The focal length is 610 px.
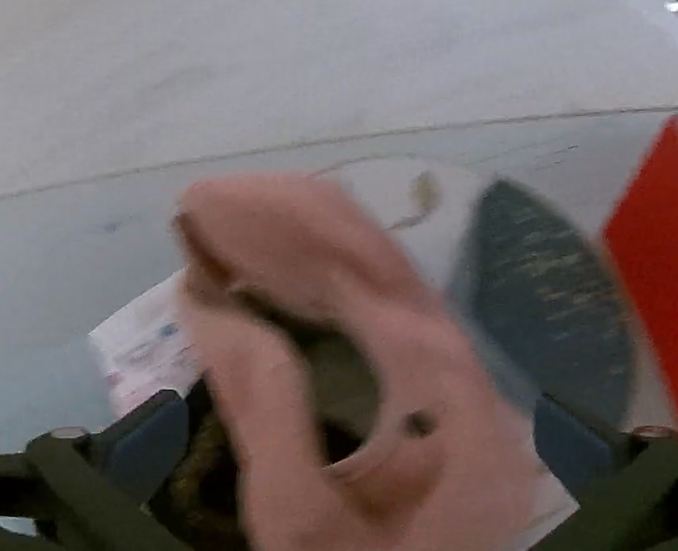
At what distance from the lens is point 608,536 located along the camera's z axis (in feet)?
0.21

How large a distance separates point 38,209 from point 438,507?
0.30 m

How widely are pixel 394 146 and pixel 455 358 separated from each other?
187 millimetres

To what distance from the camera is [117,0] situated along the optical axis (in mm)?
487

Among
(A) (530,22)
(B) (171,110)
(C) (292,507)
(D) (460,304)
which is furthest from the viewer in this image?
(A) (530,22)

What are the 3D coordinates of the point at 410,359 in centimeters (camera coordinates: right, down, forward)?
(3.0, 3.6, 25.7)

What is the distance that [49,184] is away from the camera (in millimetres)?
364

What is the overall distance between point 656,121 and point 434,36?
204mm

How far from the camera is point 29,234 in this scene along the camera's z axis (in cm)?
34.2

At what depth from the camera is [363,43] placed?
1.534ft

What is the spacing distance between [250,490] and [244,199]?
5.11 inches

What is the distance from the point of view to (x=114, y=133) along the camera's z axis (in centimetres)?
39.2

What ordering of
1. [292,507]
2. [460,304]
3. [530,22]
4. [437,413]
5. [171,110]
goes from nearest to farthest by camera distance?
1. [292,507]
2. [437,413]
3. [460,304]
4. [171,110]
5. [530,22]

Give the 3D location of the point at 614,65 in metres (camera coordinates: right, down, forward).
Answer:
(0.251, -0.192, 0.490)

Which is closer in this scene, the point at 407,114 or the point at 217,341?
the point at 217,341

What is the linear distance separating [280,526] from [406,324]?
109 millimetres

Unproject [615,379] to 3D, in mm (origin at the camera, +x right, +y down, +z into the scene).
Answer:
(157, 60, 316)

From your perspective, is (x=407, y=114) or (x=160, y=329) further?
(x=407, y=114)

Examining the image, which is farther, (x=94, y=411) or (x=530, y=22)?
(x=530, y=22)

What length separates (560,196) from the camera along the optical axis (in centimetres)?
39.1

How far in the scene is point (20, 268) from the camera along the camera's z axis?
0.33 meters

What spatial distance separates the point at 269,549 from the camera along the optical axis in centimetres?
19.8

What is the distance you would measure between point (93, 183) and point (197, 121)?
3.33 inches
